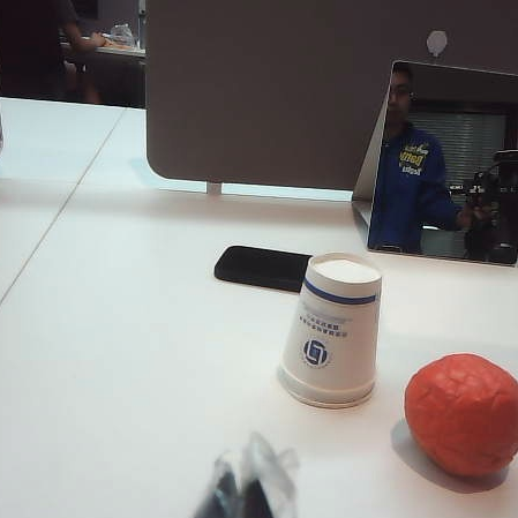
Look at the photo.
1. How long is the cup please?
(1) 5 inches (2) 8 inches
(1)
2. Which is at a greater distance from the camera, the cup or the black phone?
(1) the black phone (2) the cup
(1)
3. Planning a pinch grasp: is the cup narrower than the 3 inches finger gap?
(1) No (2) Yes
(2)
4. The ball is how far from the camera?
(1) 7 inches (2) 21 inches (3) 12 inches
(3)
